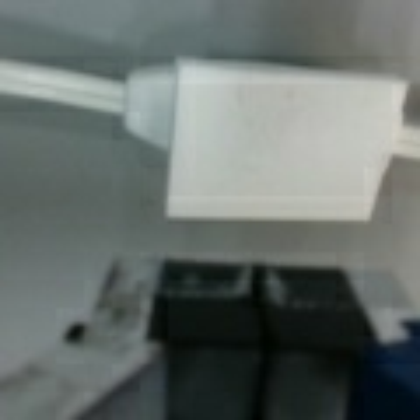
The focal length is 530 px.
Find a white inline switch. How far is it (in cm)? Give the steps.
Position in the image: (271, 145)
Endpoints: (155, 140), (397, 140)
Span in the image = 397 − 155 = 242 px
Physical span ≈ 4.8 cm
Distance = focal length × physical span / span in the image = 530 × 4.8 / 242 = 10.5 cm
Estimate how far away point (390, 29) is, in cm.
11.8
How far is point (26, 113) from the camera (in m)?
0.126
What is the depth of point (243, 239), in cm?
14.1
